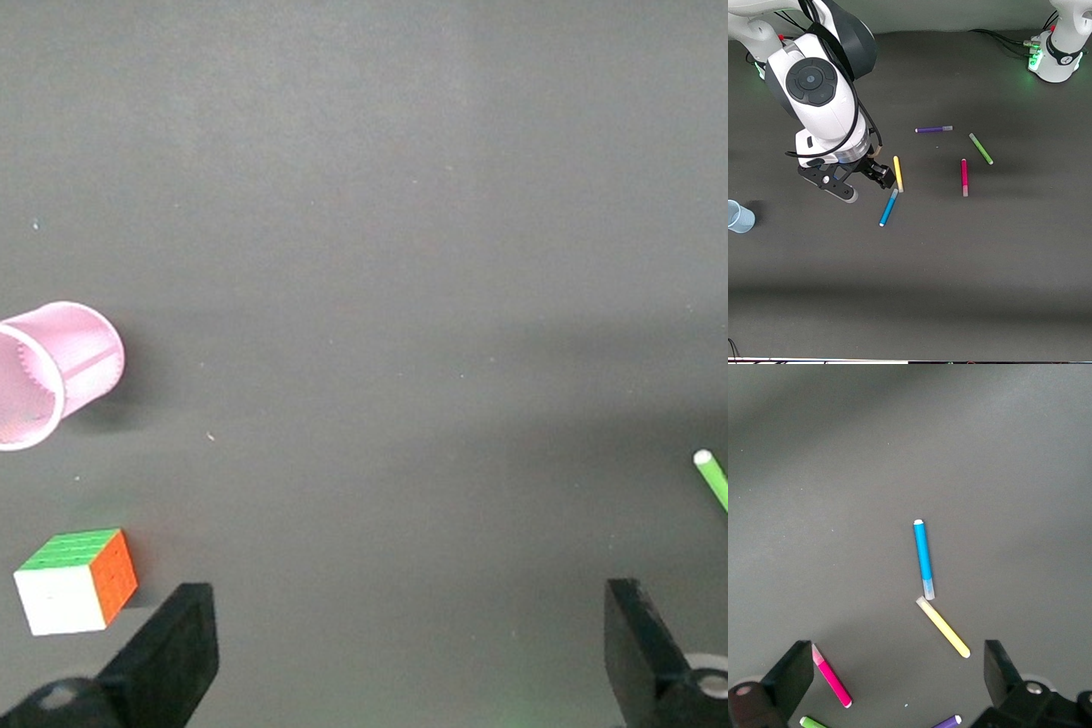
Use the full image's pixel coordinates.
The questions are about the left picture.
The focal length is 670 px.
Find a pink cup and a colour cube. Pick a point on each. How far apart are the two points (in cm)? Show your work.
Pink cup: at (21, 384), depth ≈ 49.4 cm
Colour cube: at (74, 581), depth ≈ 52.2 cm
Gap in the image plane ≈ 15.7 cm
Depth gap = 52.2 - 49.4 = 2.8 cm
Total distance = √(gap in the image plane² + depth gap²) = √(15.7² + 2.8²) = 15.9 cm
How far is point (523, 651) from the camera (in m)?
0.619
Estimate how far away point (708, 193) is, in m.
0.502
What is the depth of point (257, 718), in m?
0.639
